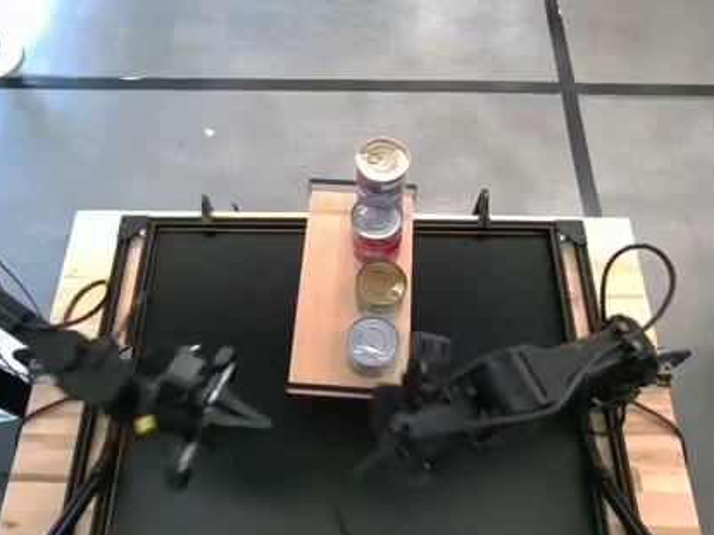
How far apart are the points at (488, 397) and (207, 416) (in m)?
0.307
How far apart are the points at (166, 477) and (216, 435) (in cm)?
8.1
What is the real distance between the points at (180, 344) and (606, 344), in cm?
47.2
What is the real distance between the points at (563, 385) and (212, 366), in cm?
40.3
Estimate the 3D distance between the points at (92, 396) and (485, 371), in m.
0.399
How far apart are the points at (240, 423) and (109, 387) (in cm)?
14.9
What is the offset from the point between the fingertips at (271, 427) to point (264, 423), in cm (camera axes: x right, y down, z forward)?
-0.7, -0.5, -0.5
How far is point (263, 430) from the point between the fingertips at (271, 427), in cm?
1.1
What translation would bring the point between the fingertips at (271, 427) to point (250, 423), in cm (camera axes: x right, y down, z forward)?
-2.3, -0.6, -0.9
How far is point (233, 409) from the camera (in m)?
0.650
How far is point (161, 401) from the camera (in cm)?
61.9
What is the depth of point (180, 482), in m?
0.586
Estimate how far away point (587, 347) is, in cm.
57.4
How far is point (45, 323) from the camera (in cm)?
67.6
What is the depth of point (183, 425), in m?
0.633
